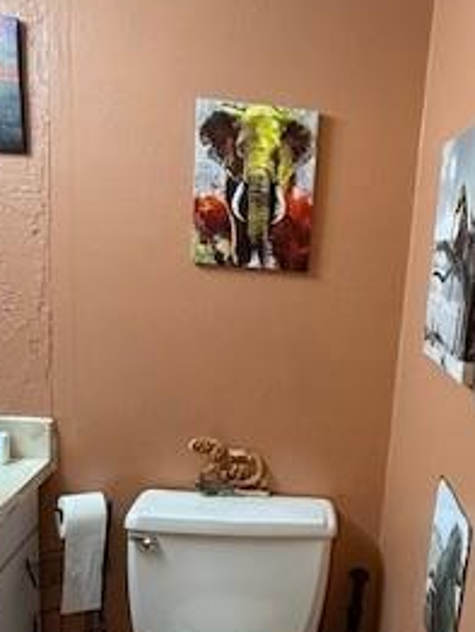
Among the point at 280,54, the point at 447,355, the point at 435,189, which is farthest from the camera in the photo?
the point at 280,54

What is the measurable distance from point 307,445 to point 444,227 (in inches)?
33.2

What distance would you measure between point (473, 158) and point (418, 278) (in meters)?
0.59

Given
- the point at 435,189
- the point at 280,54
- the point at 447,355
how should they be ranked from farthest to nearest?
the point at 280,54 > the point at 435,189 > the point at 447,355

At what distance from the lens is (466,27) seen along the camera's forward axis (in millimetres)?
1267

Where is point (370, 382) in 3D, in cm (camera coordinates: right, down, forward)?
(39, 20, 176)

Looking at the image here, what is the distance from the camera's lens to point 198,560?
1646 millimetres

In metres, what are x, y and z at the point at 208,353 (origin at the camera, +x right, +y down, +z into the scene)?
(-0.06, 0.11, 1.80)

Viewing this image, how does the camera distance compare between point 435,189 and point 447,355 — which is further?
point 435,189

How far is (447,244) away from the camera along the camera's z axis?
115cm

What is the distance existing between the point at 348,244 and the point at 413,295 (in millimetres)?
236

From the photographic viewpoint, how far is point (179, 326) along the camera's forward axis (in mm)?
1804

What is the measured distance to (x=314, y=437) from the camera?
1.79m

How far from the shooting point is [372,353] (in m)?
1.75

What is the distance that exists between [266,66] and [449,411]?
105 cm

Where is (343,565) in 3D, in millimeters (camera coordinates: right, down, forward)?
(329, 759, 1818)

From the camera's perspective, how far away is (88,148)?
69.9 inches

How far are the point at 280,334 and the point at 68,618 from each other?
108 cm

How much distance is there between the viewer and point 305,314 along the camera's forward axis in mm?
1753

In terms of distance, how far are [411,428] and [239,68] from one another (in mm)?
1022

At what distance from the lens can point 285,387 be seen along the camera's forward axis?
1787 millimetres

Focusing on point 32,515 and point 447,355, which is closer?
point 447,355
